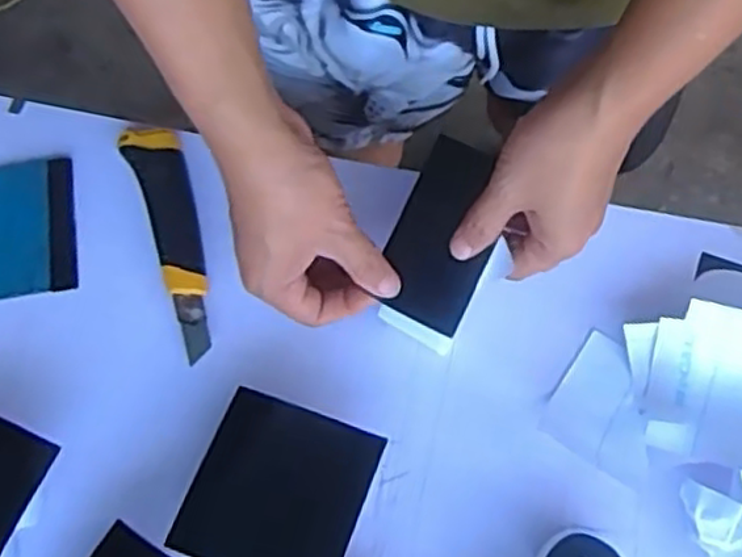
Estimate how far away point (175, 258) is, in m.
0.58
